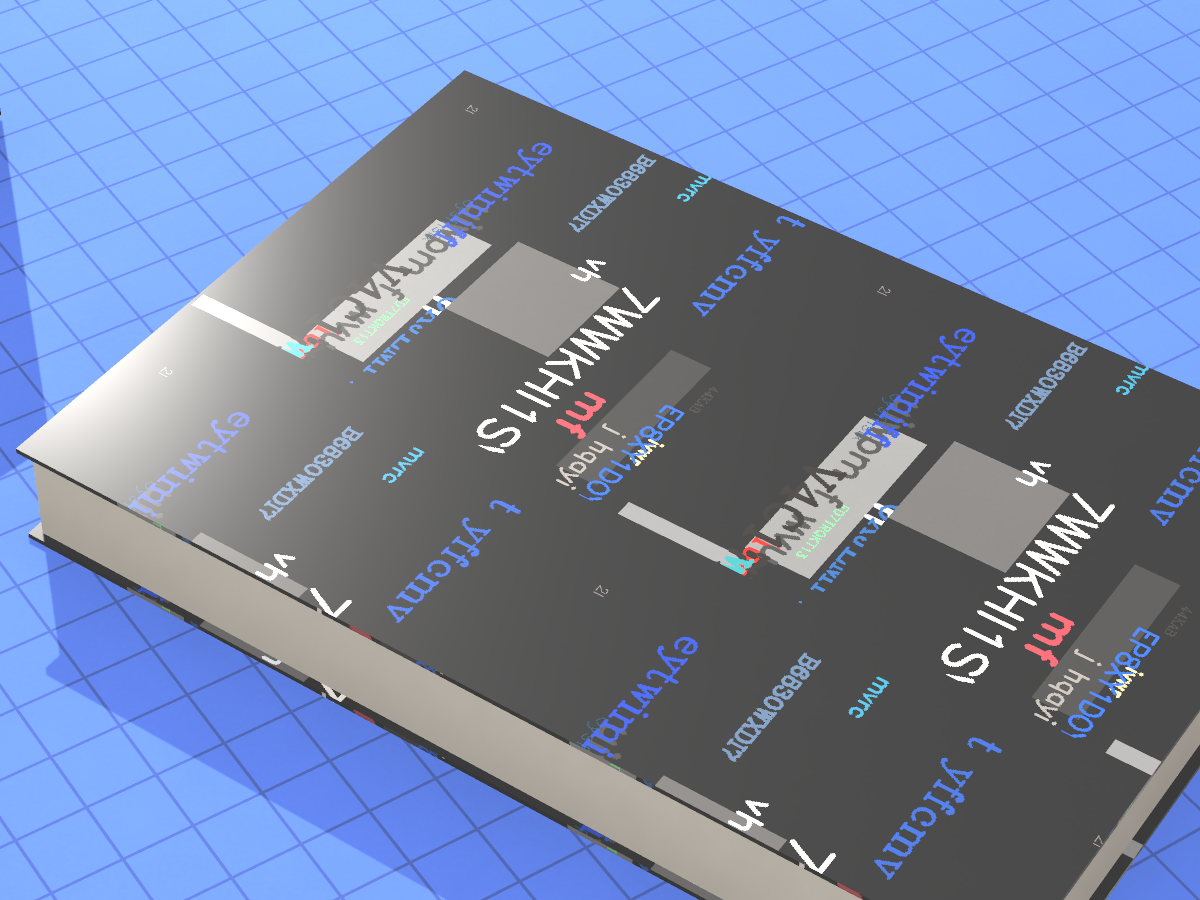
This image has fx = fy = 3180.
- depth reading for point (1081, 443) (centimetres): 54.3
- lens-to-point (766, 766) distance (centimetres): 48.9
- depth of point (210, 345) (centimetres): 55.6
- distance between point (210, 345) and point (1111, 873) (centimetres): 17.9
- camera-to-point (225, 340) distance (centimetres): 55.7
